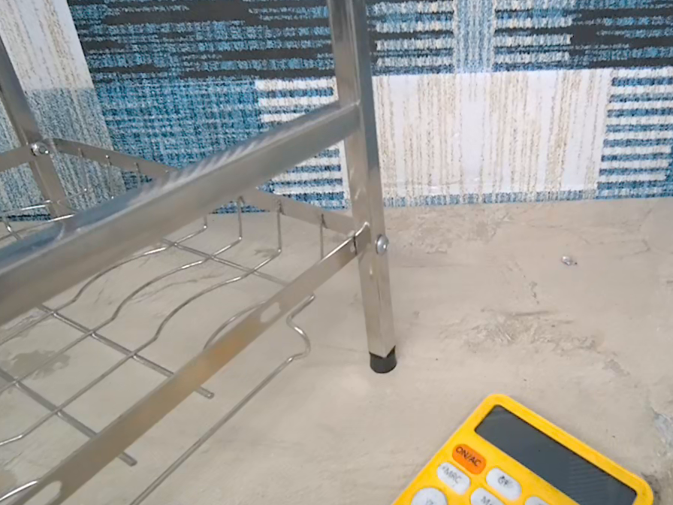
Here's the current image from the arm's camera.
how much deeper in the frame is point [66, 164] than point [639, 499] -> About 0.344 m
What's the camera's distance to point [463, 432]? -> About 0.239 m
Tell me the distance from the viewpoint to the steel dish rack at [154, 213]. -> About 0.160 m
